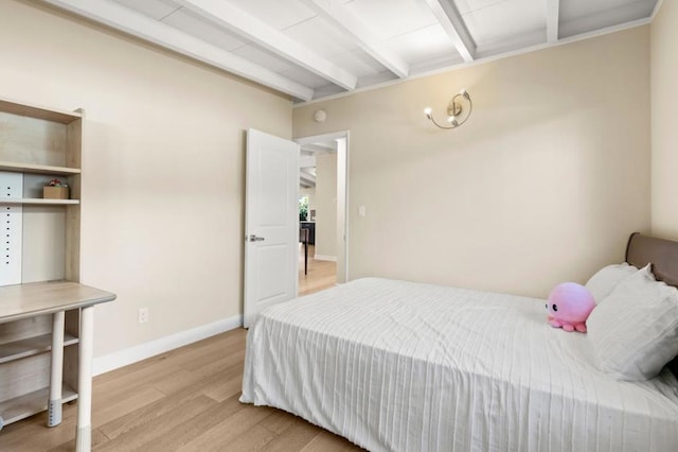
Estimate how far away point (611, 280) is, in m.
1.966
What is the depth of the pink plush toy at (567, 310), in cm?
180.5
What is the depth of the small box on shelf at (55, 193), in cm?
203.3
